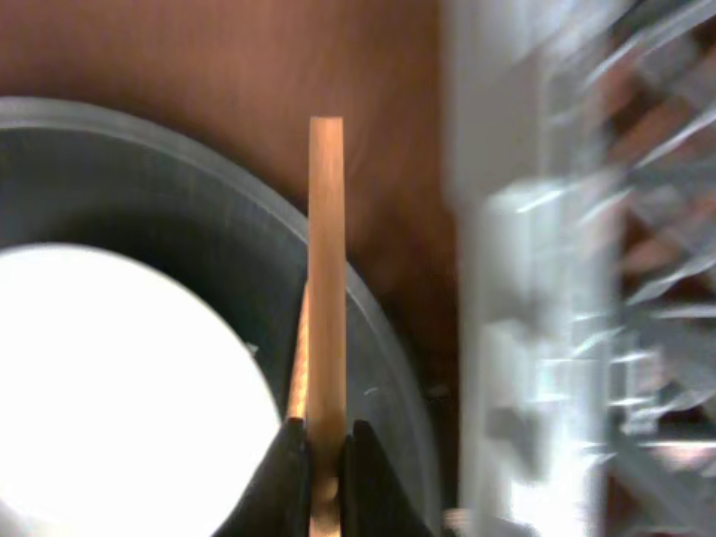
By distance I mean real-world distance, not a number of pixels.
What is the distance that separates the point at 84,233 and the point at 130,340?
0.05 metres

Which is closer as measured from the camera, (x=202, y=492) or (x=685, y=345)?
(x=685, y=345)

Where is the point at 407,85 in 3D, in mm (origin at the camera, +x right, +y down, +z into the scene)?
(20, -76, 204)

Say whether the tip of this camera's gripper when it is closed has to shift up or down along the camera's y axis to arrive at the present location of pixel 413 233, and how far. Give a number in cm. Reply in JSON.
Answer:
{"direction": "up", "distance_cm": 5.0}

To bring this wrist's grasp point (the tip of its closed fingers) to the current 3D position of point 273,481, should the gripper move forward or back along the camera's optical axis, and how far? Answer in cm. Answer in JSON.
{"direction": "back", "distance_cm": 2.8}

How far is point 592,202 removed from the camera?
0.628ft

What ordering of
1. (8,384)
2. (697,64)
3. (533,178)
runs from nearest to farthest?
(533,178) → (697,64) → (8,384)

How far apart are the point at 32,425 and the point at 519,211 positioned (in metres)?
0.24

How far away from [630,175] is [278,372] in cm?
16.4

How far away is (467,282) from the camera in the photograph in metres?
0.21

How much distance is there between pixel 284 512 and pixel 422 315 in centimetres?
16.1

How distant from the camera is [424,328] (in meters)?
0.22

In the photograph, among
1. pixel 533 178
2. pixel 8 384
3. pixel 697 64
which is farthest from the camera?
pixel 8 384

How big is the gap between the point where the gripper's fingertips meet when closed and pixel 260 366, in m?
0.13

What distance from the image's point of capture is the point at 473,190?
0.20 meters

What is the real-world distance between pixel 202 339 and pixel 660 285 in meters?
0.19

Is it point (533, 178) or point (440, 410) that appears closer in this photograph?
point (533, 178)

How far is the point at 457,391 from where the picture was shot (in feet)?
0.73

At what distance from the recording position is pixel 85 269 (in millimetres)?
206

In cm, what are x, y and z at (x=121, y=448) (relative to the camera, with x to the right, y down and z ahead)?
(-11.5, 8.7, 22.5)

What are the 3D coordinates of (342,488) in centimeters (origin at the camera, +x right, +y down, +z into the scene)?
(-0.3, 3.5, 7.8)

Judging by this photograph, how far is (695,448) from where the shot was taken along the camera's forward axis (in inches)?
8.13

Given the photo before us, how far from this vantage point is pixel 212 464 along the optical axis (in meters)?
0.23

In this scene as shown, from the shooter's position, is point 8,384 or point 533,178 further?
point 8,384

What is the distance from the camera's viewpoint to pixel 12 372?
0.717ft

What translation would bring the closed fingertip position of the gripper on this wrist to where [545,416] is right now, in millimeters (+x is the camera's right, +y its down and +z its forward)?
(66, 11, 60)

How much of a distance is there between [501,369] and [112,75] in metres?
0.20
